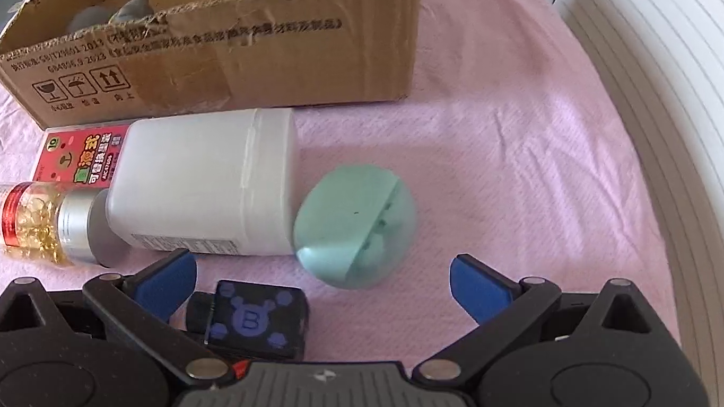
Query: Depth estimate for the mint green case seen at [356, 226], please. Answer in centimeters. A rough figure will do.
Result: approximately 16 cm
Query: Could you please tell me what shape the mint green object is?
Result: Round, like a disc
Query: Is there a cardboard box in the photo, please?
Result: Yes, there is
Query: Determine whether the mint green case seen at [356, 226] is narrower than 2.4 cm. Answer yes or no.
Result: no
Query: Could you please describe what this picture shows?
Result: A robotic gripper is over a pink cloth holding a round mint green case, a white plastic container, a black item with purple markings, a jar of golden capsules, a red packet and an open cardboard box.
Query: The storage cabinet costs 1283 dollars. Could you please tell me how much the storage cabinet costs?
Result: The storage cabinet costs 1283 dollars.
